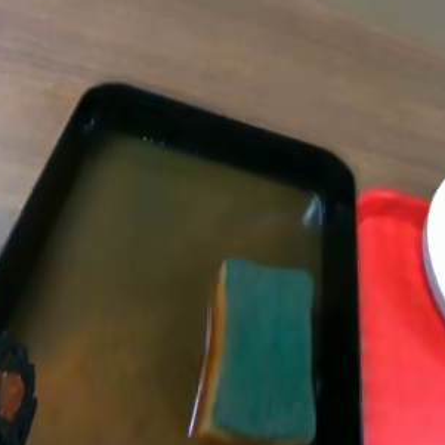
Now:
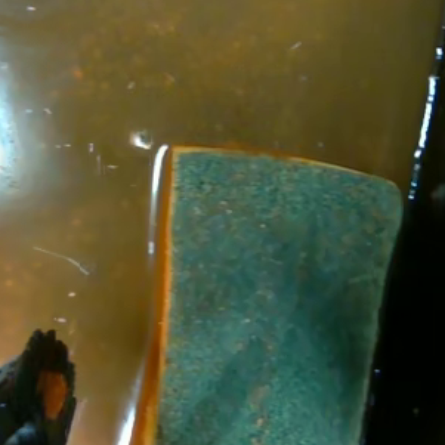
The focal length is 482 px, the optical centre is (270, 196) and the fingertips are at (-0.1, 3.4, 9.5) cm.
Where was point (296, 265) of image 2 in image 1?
[274, 300]
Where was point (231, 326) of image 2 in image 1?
[253, 325]
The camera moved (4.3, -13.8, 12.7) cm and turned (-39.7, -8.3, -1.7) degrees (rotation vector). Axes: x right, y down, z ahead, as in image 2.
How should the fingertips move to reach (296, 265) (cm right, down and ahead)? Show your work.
Same point in image 1: (274, 300)
Lens distortion: small
Corrected for the turn = (274, 300) rotated by (39.7, 8.3, 1.7) degrees = (354, -55)
Shift in y = -55 − 265 = -320 px
Pixels from centre = -55 − 196 = -251 px
Depth = (focal length × move down − pixels from centre × move ahead) ÷ shift = (482 × (-13.8) − (-251) × 12.7) ÷ (-320) = (-6651.6 − (-3187.7)) ÷ (-320) = -3463.9 ÷ (-320) = 10.8 cm
Right of the camera = (x − centre x) × depth ÷ focal length = (296 − 270) × 10.8 ÷ 482 = 0.6 cm
Down from the camera = (y − centre y) × depth ÷ focal length = (265 − 196) × 10.8 ÷ 482 = 1.5 cm
From the fingertips = (right, down, depth) − fingertips = (0.6, 1.5, 10.8) − (-0.1, 3.4, 9.5) = (0.7, -1.9, 1.3) cm
If I closed now, would that point be between the fingertips? no
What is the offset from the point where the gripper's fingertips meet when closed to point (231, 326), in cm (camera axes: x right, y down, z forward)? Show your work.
Same point in image 1: (253, 325)
Lens distortion: small
Corrected for the turn = (253, 325) rotated by (39.7, 8.3, 1.7) degrees = (329, -26)
Shift in y = -26 − 326 = -352 px
Pixels from centre = -26 − 196 = -222 px
Depth = (focal length × move down − pixels from centre × move ahead) ÷ shift = (482 × (-13.8) − (-222) × 12.7) ÷ (-352) = (-6651.6 − (-2819.4)) ÷ (-352) = -3832.2 ÷ (-352) = 10.9 cm
Right of the camera = (x − centre x) × depth ÷ focal length = (231 − 270) × 10.9 ÷ 482 = -0.9 cm
Down from the camera = (y − centre y) × depth ÷ focal length = (326 − 196) × 10.9 ÷ 482 = 2.9 cm
From the fingertips = (right, down, depth) − fingertips = (-0.9, 2.9, 10.9) − (-0.1, 3.4, 9.5) = (-0.8, -0.5, 1.4) cm
If I closed now, would that point be between the fingertips? maybe
